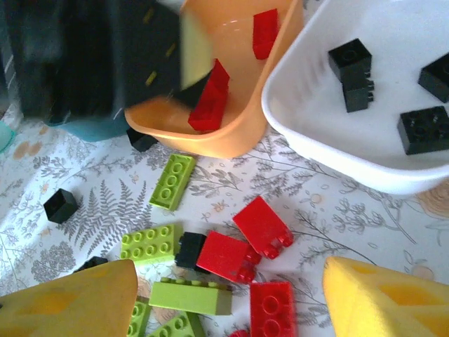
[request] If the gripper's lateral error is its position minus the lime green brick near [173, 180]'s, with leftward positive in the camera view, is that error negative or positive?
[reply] negative
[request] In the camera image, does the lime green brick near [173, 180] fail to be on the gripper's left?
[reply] no
